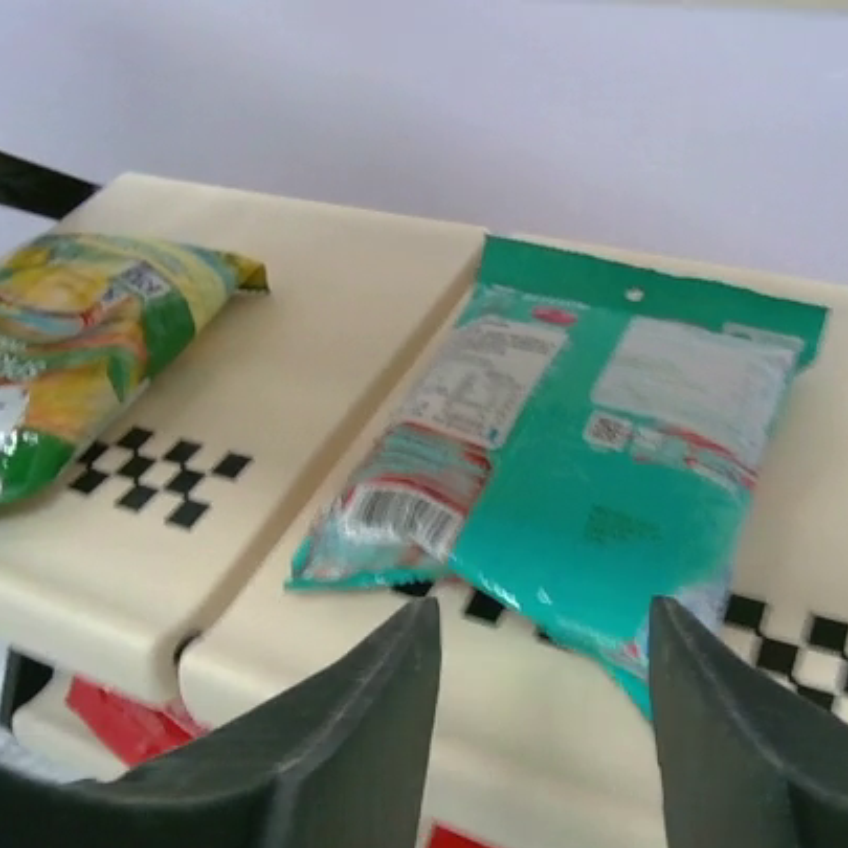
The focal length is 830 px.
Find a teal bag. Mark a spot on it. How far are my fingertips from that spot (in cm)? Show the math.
Where the fingertips would meet: pixel (541, 617), depth ≈ 14.9 cm
Teal bag: pixel (570, 459), depth ≈ 24.7 cm
Ahead = object depth - fingertip depth = 24.7 - 14.9 = 9.8 cm
Right of the fingertips ≈ 0.8 cm
Down from the fingertips ≈ -3.5 cm
Total distance = √(ahead² + right² + down²) = √(9.8² + 0.8² + (-3.5)²) = 10.4 cm
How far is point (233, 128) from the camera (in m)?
0.58
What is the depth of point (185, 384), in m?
0.33
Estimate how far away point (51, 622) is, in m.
0.26
